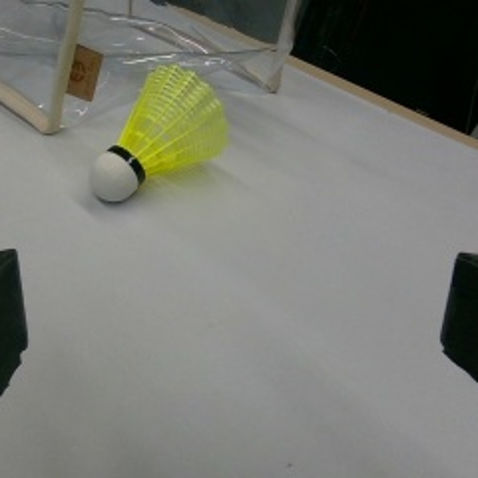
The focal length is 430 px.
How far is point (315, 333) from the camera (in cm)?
19.4
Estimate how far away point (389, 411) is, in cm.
17.1
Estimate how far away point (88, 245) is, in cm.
21.1
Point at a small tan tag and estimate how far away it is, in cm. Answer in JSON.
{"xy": [84, 72], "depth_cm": 27.1}
